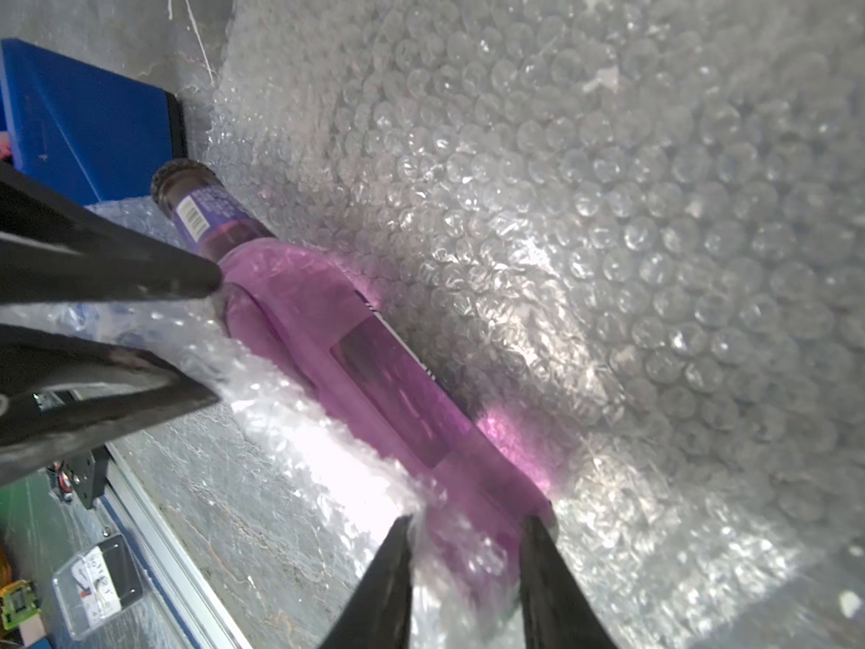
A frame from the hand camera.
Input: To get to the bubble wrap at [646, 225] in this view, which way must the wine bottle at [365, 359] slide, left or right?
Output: right
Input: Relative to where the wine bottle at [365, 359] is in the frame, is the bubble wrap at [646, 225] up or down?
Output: up
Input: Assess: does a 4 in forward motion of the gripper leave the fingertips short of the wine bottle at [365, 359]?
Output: no
